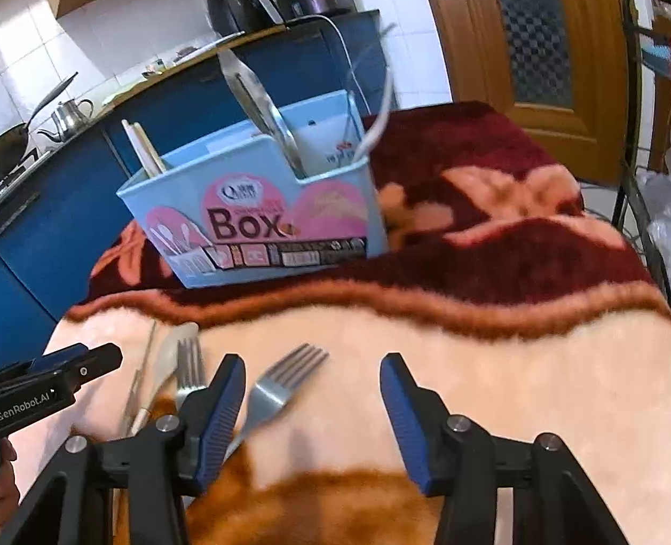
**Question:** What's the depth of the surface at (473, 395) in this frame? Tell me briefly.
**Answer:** Roughly 139mm.

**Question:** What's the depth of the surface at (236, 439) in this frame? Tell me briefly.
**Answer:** Roughly 153mm.

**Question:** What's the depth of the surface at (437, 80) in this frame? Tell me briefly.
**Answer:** Roughly 1241mm.

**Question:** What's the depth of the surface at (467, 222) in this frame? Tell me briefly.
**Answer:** Roughly 250mm.

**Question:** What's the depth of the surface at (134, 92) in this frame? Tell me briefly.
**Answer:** Roughly 558mm.

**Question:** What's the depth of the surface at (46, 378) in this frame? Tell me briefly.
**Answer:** Roughly 110mm.

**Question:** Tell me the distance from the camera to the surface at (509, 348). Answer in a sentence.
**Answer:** Its depth is about 150mm.

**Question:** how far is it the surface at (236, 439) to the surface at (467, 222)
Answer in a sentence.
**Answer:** It comes to 227mm.

